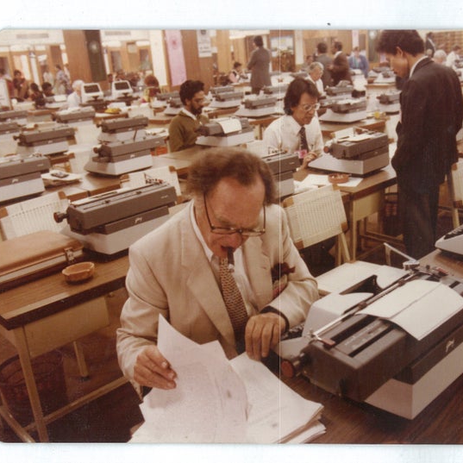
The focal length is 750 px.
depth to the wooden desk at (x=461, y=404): 1.50 metres
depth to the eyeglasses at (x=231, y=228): 1.66 metres
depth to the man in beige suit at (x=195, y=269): 1.73 metres
